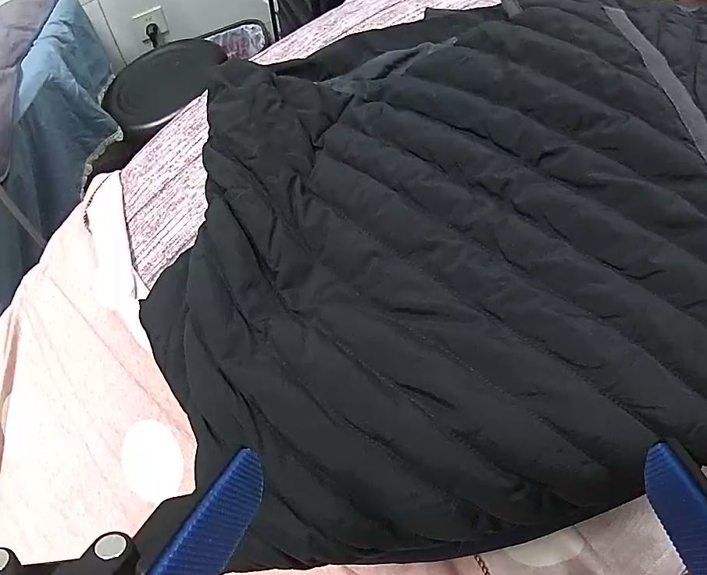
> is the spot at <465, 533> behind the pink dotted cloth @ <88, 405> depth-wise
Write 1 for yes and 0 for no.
0
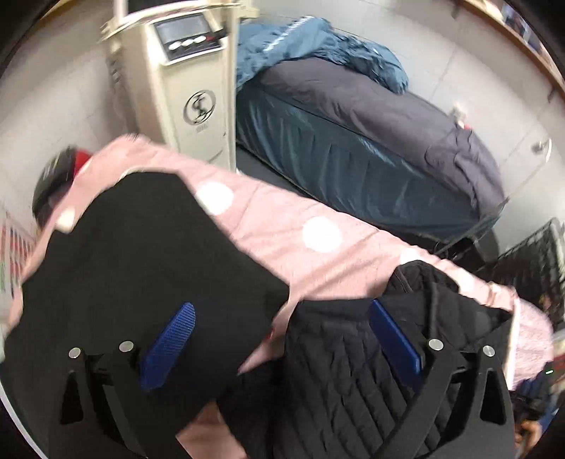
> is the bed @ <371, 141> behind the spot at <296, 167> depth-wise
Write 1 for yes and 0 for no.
0
